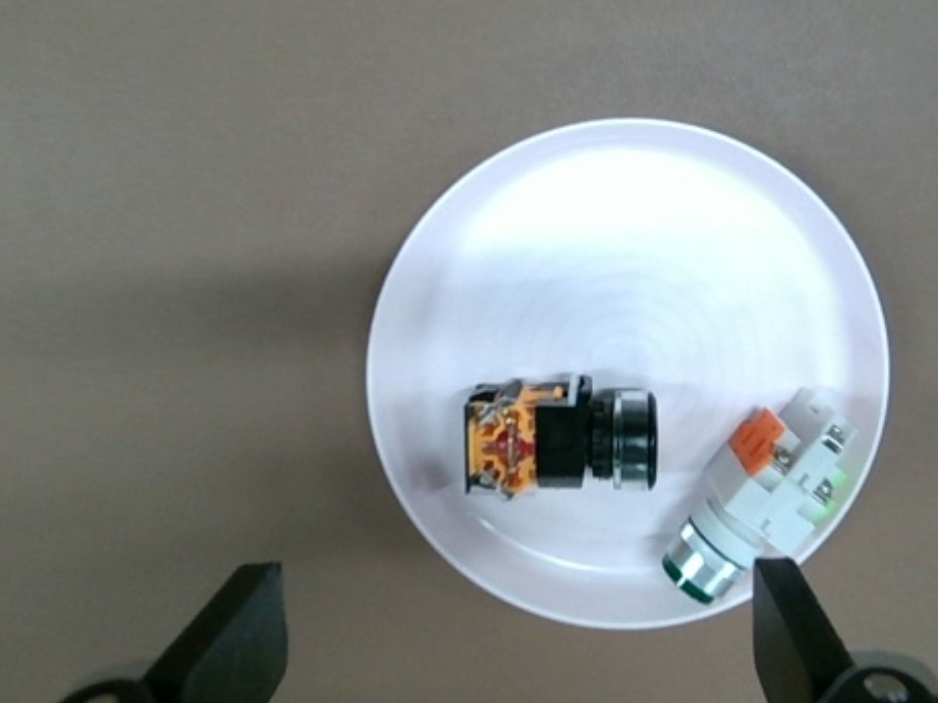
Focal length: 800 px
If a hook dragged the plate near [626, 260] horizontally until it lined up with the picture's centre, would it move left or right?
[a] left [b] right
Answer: [a]
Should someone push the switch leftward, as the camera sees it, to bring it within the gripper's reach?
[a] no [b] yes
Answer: [b]
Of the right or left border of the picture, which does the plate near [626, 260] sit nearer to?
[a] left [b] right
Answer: [b]
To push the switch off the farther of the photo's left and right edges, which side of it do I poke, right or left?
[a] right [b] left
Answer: [a]
